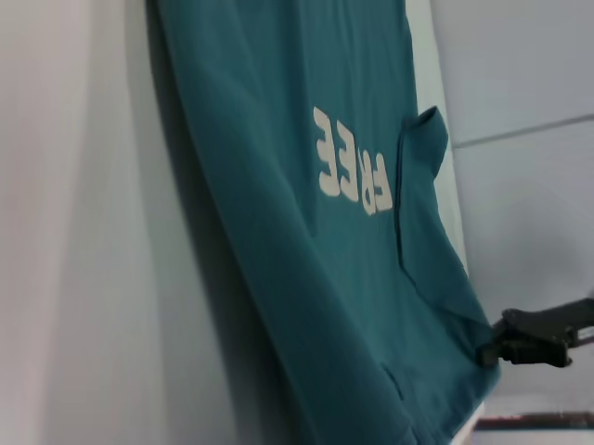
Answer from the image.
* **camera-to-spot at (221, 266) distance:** 8.6 inches.
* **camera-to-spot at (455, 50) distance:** 36.4 inches.
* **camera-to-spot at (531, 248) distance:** 33.5 inches.
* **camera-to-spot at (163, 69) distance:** 8.0 inches.
